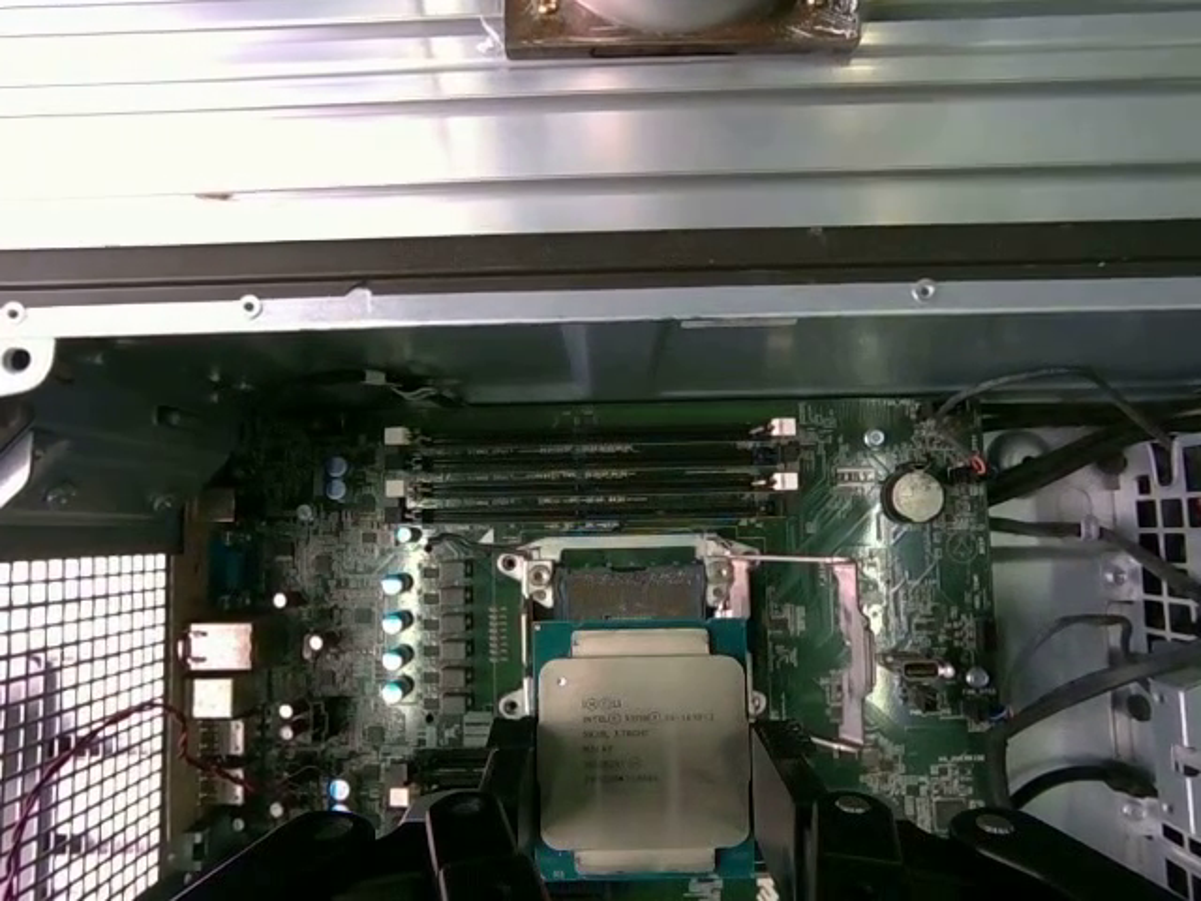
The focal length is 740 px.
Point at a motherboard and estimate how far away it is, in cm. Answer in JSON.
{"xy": [640, 577], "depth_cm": 29.0}
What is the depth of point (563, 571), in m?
0.292
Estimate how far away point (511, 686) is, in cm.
29.0
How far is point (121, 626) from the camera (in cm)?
23.5
